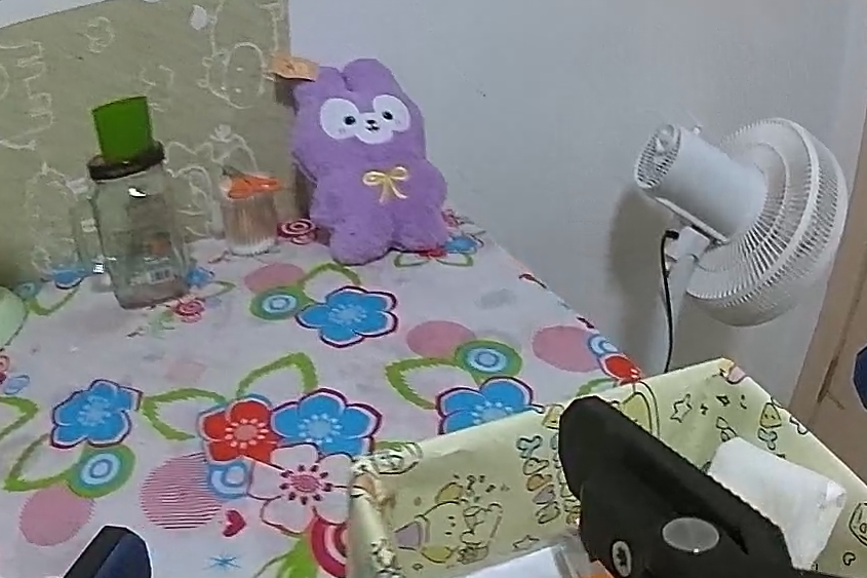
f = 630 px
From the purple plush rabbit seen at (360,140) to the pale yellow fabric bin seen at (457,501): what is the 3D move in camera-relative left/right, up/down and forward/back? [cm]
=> right 6.2; down 27.1; back 32.4
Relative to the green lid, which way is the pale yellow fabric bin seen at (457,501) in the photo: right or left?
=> right
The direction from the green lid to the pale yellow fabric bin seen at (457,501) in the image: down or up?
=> down
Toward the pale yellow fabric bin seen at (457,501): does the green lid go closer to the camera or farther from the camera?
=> closer
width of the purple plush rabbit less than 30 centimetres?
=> yes
